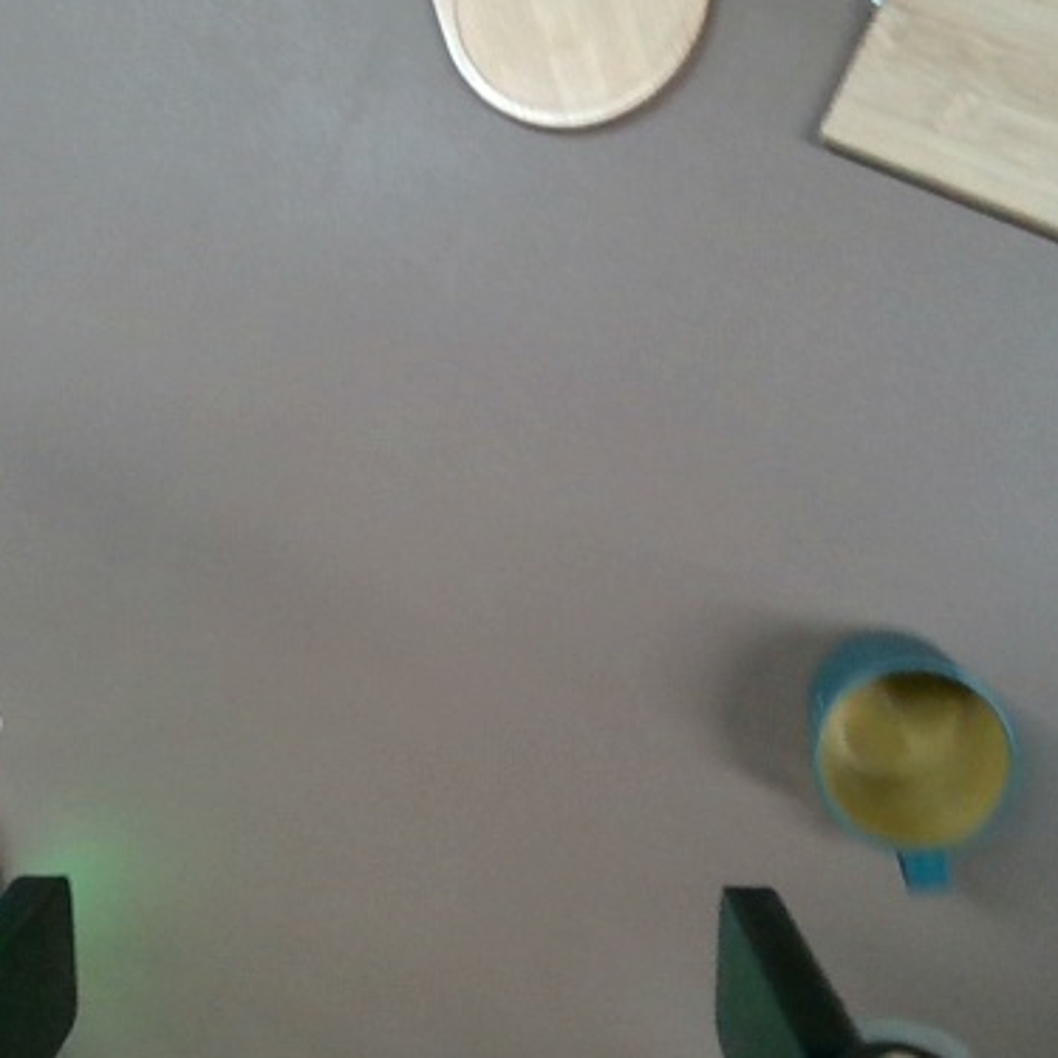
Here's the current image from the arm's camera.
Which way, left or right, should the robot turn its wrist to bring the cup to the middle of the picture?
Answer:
right
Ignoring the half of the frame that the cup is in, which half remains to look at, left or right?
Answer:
left
